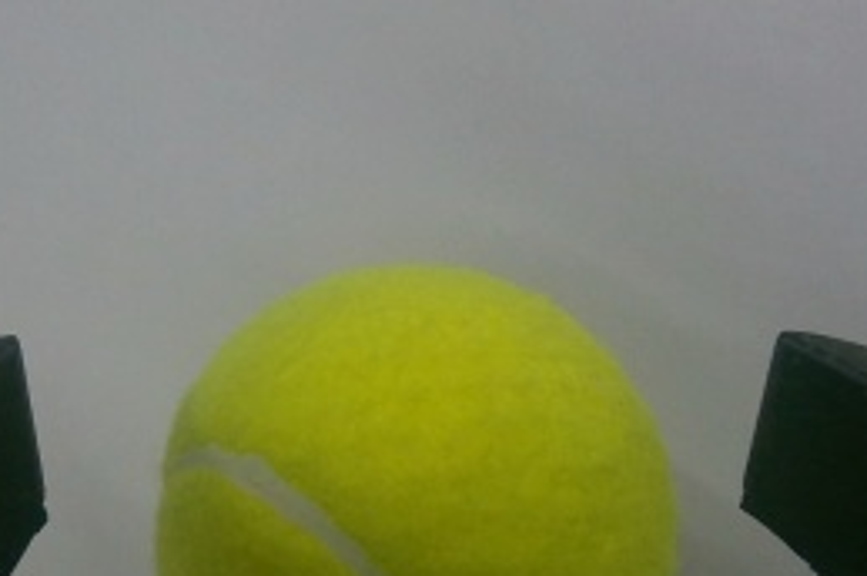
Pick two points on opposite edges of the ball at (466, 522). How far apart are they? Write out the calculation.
True size: about 5.9 cm
Edges: (159, 522), (674, 522)
Size in pixels = 674 - 159 = 515 px
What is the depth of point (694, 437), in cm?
12.4
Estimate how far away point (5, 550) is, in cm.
8.0
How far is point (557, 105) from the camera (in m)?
0.151
